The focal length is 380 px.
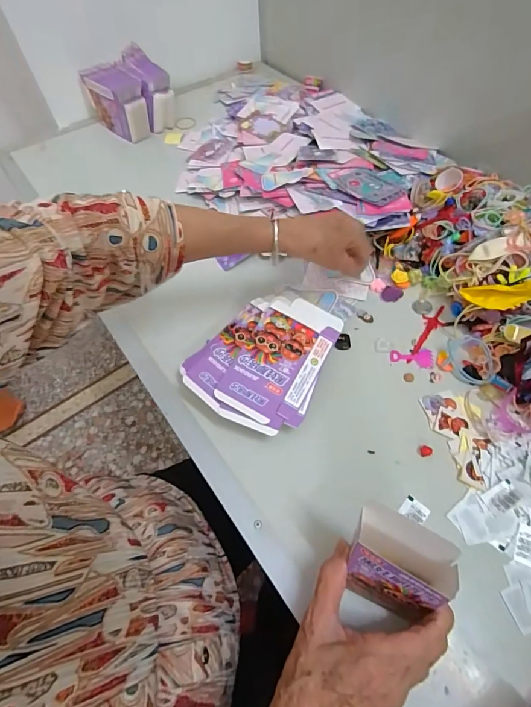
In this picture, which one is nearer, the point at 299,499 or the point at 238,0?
the point at 299,499

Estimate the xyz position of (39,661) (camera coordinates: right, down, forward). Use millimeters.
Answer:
(-117, 161, 206)

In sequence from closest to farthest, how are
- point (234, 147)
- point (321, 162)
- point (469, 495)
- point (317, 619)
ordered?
point (317, 619) → point (469, 495) → point (321, 162) → point (234, 147)

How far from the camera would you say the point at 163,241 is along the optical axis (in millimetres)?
333

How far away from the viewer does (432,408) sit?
1.339 feet

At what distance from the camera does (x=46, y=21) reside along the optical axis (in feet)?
2.37

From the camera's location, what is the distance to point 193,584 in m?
0.36

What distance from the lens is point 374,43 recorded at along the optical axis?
0.46m

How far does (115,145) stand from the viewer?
728mm

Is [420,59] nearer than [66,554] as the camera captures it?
No

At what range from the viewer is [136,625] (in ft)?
0.90

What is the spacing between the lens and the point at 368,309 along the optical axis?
19.12 inches

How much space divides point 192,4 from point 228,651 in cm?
94.0

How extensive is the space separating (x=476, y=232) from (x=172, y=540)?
504mm

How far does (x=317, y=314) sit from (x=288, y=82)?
67.4 cm

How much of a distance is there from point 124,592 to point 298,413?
20.6 centimetres

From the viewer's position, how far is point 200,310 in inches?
19.57

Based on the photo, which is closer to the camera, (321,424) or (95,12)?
(321,424)

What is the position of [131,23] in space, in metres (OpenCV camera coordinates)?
(-0.247, -0.617, 0.691)

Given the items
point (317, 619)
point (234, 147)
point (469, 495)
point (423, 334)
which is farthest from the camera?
point (234, 147)

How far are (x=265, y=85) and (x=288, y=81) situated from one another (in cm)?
5.2

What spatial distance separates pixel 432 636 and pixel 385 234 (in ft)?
1.48

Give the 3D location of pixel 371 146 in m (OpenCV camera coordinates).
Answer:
(0.185, -0.359, 0.632)
